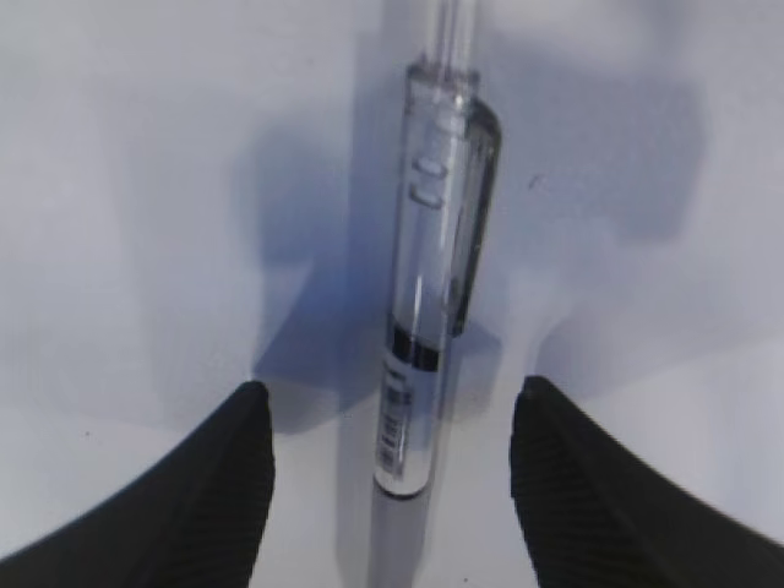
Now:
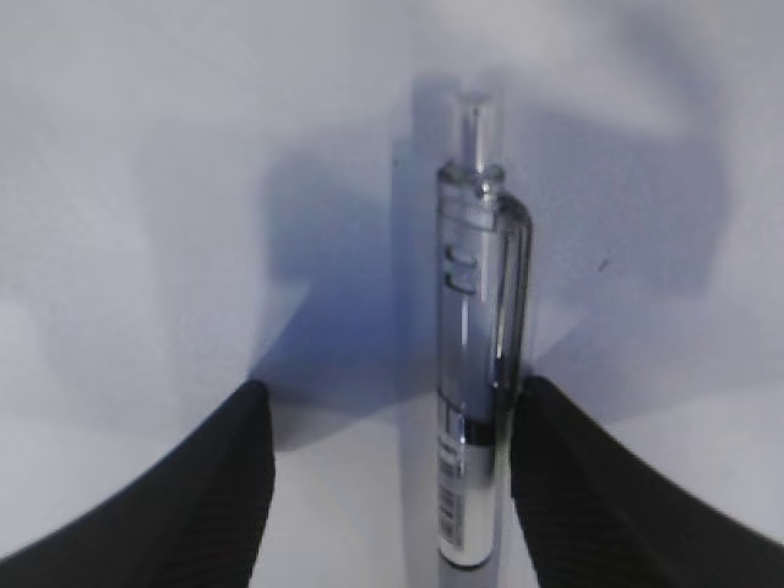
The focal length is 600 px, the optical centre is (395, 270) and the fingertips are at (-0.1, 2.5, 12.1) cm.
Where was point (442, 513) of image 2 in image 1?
[383, 443]
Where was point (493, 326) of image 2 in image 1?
[452, 244]
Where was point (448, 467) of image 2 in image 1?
[395, 394]
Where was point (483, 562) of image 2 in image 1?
[417, 493]
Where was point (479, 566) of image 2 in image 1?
[413, 497]
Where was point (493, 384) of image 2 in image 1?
[445, 306]
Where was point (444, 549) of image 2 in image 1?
[380, 478]
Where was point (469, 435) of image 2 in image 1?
[417, 359]
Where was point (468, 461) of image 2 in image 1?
[414, 387]
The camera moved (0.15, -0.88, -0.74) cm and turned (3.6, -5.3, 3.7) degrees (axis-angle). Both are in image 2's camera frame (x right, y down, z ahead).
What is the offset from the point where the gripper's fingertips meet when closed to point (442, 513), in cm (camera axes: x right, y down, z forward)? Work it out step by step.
Match in image 1: (383, 443)
Lens distortion: small
Without the rotation = (383, 443) rotated by (-3.6, 5.3, -3.7) degrees = (452, 484)
Disparity in y = 484 - 513 = -29 px
Pixels from centre = 484 - 270 = 214 px
Depth = (focal length * move down - pixels from centre * move ahead) / disparity = (600 * (-0.88) - 214 * (-0.74)) / (-29) = (-528 - (-158.36)) / (-29) = -369.64 / (-29) = 12.7 cm
Right of the camera = (x - centre x) * depth / focal length = (442 - 395) * 12.7 / 600 = 1.0 cm
Down from the camera = (y - centre y) * depth / focal length = (513 - 270) * 12.7 / 600 = 5.1 cm
From the fingertips = (right, down, depth) - fingertips = (1.0, 5.1, 12.7) - (-0.1, 2.5, 12.1) = (1.1, 2.6, 0.6) cm
Between the fingers? no
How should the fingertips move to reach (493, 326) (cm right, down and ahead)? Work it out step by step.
Match in image 1: (452, 244)
Lens distortion: small
Without the rotation = (452, 244) rotated by (-3.6, 5.3, -3.7) degrees = (508, 276)
Disparity in y = 276 - 326 = -50 px
Pixels from centre = 276 - 270 = 6 px
Depth = (focal length * move down - pixels from centre * move ahead) / disparity = (600 * (-0.88) - 6 * (-0.74)) / (-50) = (-528 - (-4.44)) / (-50) = -523.56 / (-50) = 10.5 cm
Right of the camera = (x - centre x) * depth / focal length = (493 - 395) * 10.5 / 600 = 1.7 cm
Down from the camera = (y - centre y) * depth / focal length = (326 - 270) * 10.5 / 600 = 1.0 cm
From the fingertips = (right, down, depth) - fingertips = (1.7, 1.0, 10.5) - (-0.1, 2.5, 12.1) = (1.8, -1.5, -1.6) cm
Between the fingers? no
